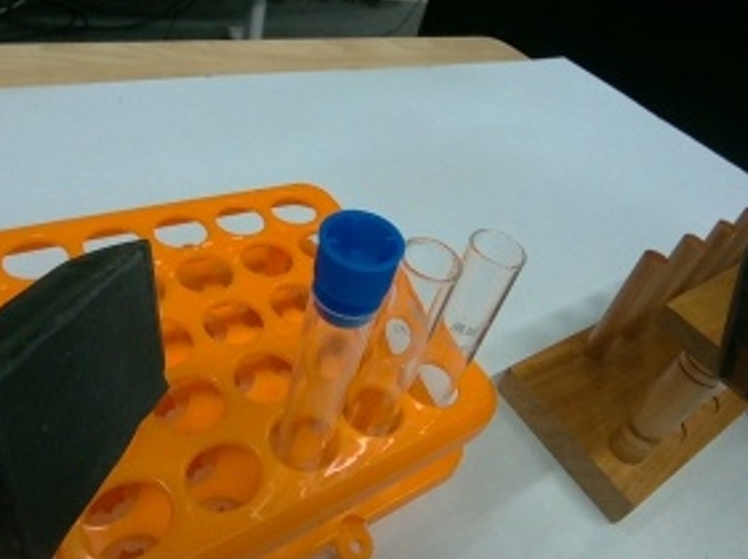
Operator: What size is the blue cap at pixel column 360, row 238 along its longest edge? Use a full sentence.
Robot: Lengthwise, the blue cap at pixel column 360, row 238 comes in at around 0.022 m.
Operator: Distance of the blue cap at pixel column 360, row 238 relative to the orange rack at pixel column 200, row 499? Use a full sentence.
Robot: The orange rack at pixel column 200, row 499 and the blue cap at pixel column 360, row 238 sit about 0.079 m from each other.
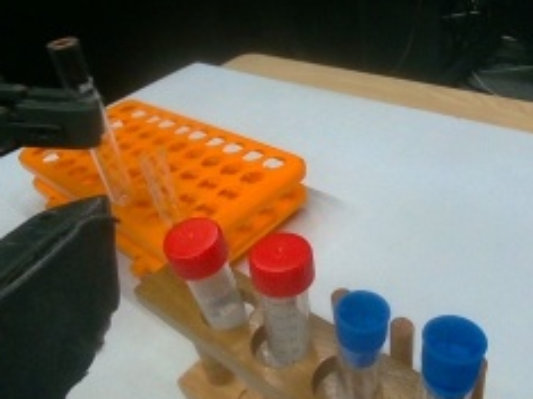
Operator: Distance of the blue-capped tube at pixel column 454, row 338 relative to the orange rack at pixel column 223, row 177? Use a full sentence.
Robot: The orange rack at pixel column 223, row 177 and the blue-capped tube at pixel column 454, row 338 sit about 0.250 m from each other.
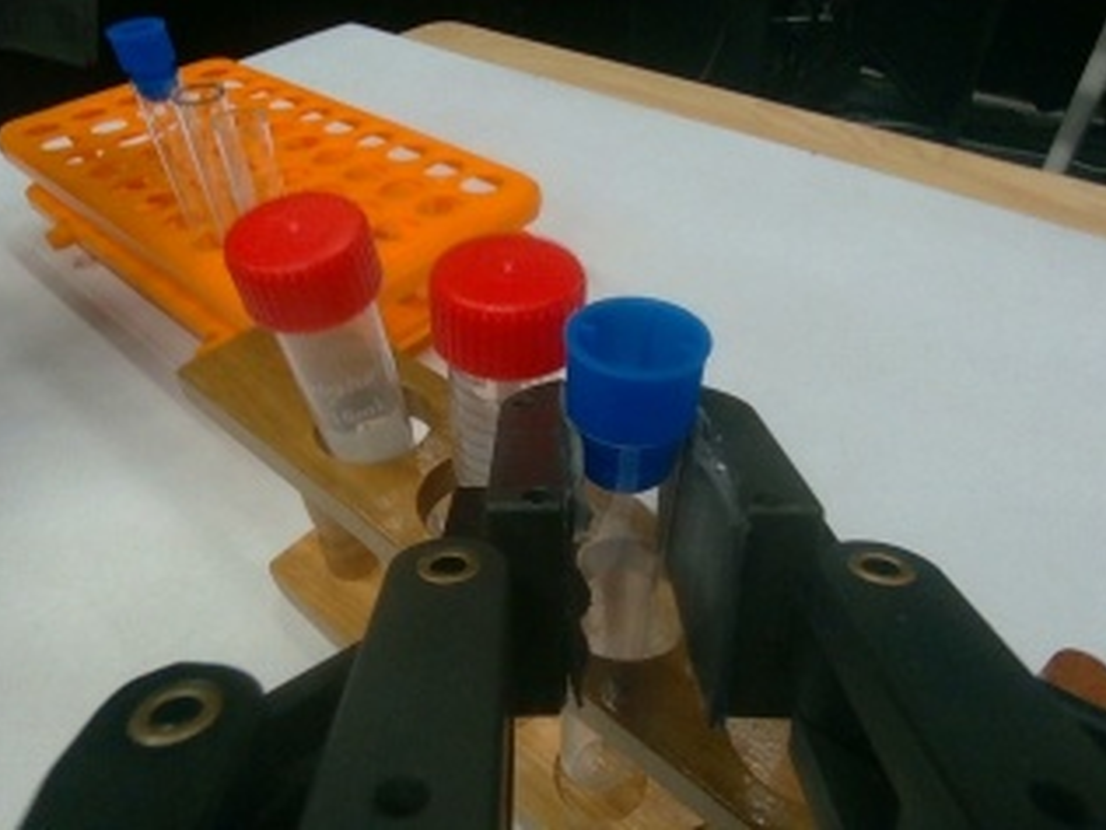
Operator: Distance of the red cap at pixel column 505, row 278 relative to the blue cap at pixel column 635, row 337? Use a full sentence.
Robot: The blue cap at pixel column 635, row 337 and the red cap at pixel column 505, row 278 sit about 0.027 m from each other.
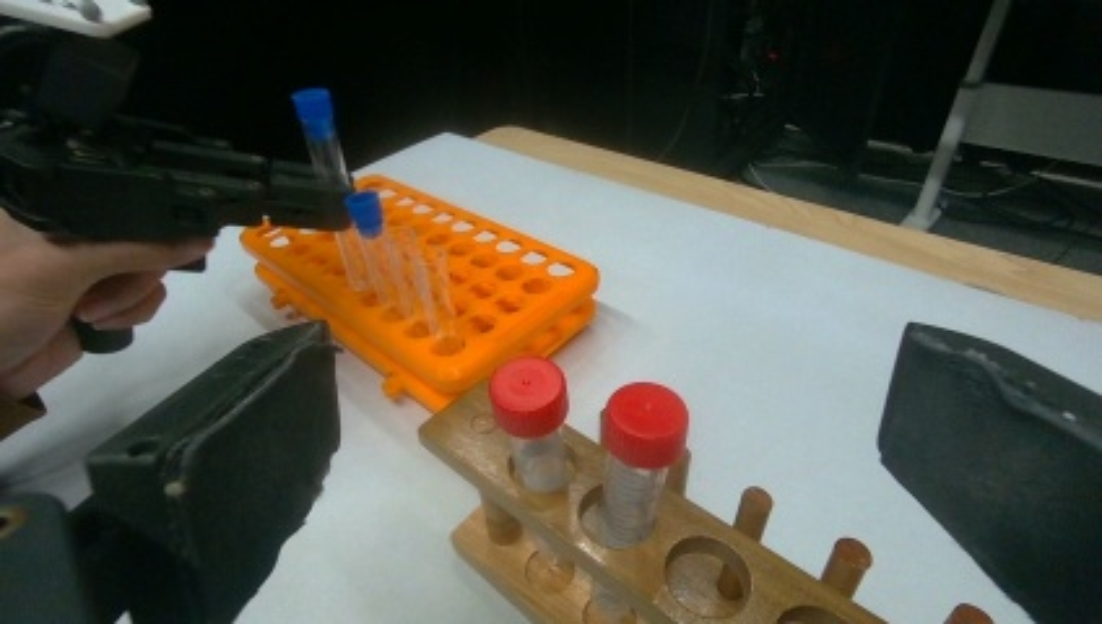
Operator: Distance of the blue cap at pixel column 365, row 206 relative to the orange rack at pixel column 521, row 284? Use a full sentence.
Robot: The orange rack at pixel column 521, row 284 and the blue cap at pixel column 365, row 206 sit about 0.100 m from each other.
